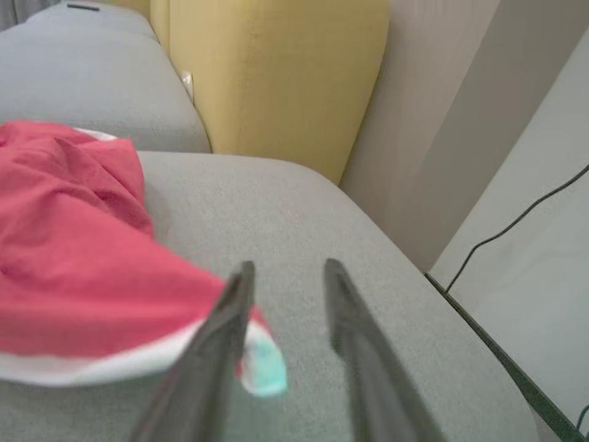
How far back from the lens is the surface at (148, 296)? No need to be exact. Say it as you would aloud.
Sixteen centimetres.

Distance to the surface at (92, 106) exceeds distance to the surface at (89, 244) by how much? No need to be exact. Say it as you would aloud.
Thirty-nine centimetres.

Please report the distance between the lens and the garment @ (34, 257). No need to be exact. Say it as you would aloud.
Sixteen centimetres.

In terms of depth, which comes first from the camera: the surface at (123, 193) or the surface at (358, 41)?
The surface at (123, 193).

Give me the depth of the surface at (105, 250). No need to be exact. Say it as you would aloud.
Seventeen centimetres.

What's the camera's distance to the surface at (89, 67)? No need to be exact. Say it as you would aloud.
Seventy-two centimetres.

